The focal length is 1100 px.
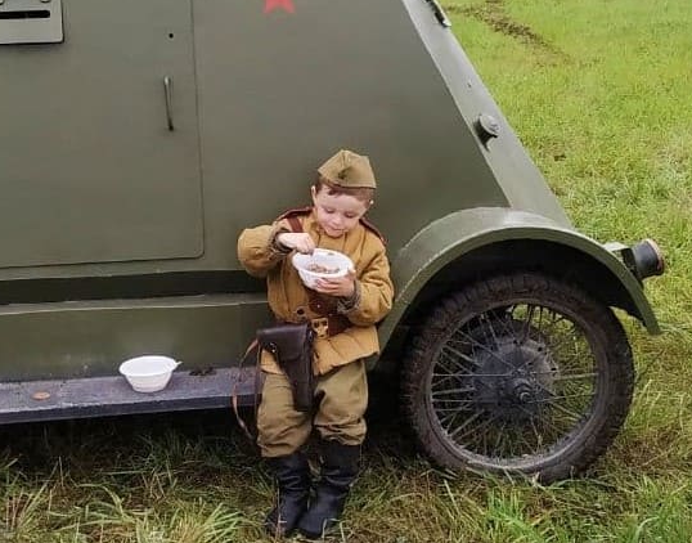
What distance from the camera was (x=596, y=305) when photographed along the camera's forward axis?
11.6 ft

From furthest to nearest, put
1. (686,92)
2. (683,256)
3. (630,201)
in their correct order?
1. (686,92)
2. (630,201)
3. (683,256)

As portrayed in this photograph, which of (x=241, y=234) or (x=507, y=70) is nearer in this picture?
(x=241, y=234)

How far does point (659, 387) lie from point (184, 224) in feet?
7.13

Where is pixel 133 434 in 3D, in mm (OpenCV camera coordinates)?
(-775, 592, 3976)

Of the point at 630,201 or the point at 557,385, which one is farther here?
the point at 630,201

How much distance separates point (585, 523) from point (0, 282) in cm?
197

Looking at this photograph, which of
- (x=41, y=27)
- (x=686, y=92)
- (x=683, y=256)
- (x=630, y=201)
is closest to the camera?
(x=41, y=27)

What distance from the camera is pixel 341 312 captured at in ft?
10.8

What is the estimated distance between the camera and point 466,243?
330 centimetres

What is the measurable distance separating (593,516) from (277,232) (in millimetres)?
1360

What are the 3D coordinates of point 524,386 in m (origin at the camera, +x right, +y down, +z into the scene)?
(0.58, 0.37, 3.60)

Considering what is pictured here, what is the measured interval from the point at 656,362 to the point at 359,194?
2.12m

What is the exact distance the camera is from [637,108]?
9622 millimetres

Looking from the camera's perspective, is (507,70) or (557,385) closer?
(557,385)

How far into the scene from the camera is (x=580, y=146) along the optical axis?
8410 millimetres

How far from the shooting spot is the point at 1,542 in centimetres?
331

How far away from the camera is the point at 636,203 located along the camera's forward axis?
6876 mm

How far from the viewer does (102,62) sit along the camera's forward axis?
3.31m

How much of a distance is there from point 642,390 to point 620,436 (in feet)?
1.39

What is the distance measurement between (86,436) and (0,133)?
1.20m

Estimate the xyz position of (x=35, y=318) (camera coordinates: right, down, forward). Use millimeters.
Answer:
(-976, 147, 3426)

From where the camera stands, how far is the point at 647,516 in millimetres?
3398
